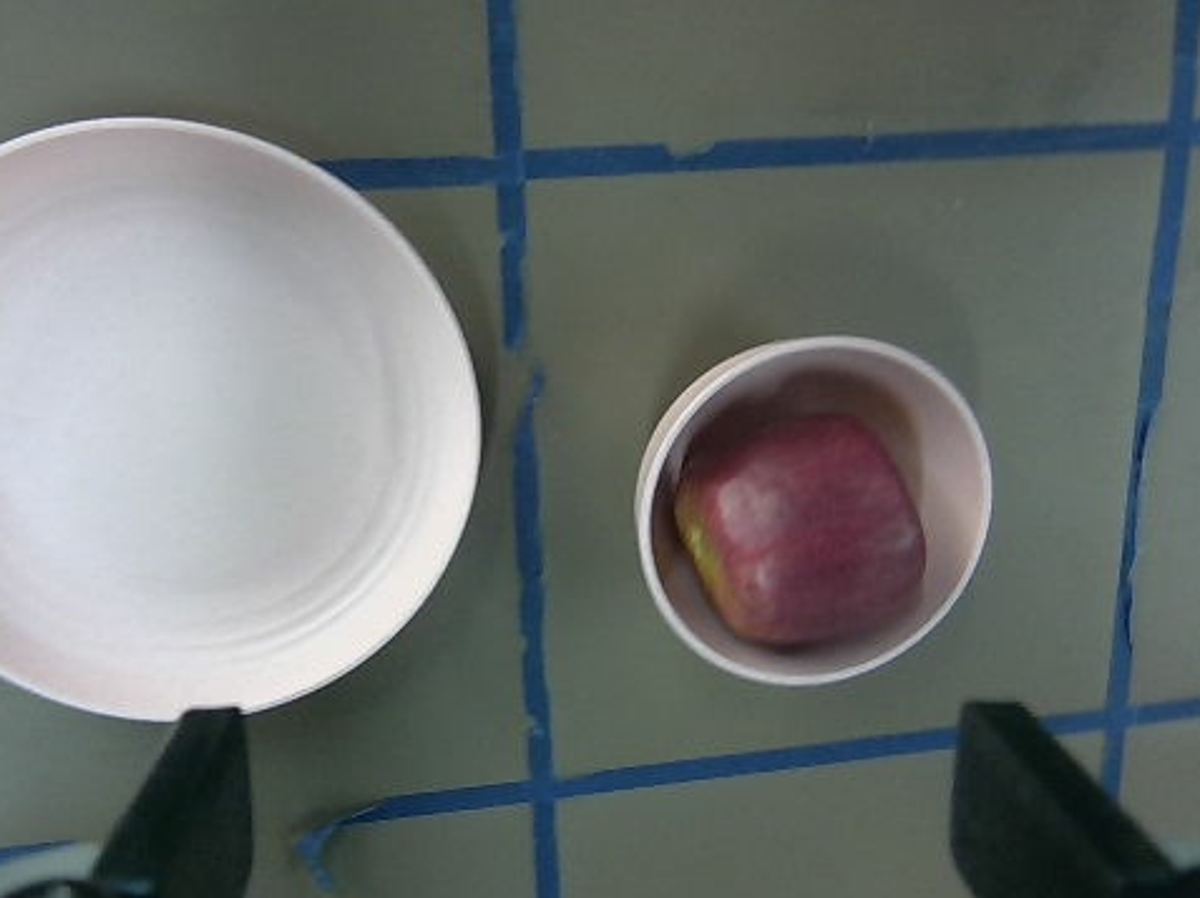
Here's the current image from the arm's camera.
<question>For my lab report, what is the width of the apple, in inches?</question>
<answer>~2.8 inches</answer>
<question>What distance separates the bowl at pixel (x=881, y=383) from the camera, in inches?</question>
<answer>~15.5 inches</answer>
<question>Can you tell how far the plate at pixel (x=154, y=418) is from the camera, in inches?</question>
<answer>~15.3 inches</answer>
